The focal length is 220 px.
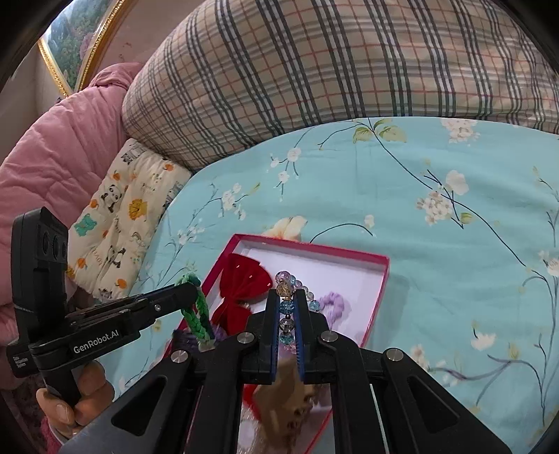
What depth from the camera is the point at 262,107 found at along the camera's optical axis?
0.338m

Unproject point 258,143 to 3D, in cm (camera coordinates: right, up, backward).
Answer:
(-5.2, 20.1, -41.5)

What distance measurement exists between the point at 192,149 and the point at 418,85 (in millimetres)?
499

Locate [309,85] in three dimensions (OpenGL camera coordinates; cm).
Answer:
(4.1, 24.7, -27.7)

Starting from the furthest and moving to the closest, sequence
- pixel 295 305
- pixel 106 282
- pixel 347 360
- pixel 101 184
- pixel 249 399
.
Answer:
pixel 101 184 → pixel 106 282 → pixel 249 399 → pixel 295 305 → pixel 347 360

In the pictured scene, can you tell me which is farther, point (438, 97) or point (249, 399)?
point (438, 97)

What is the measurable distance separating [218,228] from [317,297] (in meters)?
0.215

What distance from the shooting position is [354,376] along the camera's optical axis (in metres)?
0.058

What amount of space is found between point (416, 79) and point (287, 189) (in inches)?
10.67

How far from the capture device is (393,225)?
0.219m

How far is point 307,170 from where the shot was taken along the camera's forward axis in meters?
0.306

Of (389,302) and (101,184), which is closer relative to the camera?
(389,302)

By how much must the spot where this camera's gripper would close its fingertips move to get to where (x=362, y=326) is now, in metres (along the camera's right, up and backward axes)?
(0.072, -0.043, -0.051)

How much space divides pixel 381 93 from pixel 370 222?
209mm

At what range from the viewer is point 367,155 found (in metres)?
0.259

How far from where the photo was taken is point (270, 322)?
0.090m

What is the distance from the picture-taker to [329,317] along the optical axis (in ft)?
0.649

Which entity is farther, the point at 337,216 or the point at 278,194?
the point at 278,194

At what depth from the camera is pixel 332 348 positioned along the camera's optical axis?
0.074m

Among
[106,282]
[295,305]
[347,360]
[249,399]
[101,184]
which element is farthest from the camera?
[101,184]

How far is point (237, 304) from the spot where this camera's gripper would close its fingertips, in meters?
0.137

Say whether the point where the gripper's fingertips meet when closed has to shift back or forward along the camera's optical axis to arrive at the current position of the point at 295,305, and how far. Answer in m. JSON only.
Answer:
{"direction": "back", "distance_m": 0.022}

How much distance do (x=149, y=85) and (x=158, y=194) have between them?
28.3 centimetres

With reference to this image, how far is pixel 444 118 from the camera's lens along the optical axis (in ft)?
0.719

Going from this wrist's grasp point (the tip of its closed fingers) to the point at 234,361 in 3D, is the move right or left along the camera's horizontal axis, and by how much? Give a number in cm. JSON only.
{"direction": "left", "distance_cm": 1.8}

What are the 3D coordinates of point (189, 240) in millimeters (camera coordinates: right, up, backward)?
(-176, 1, -383)

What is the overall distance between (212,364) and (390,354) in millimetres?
65
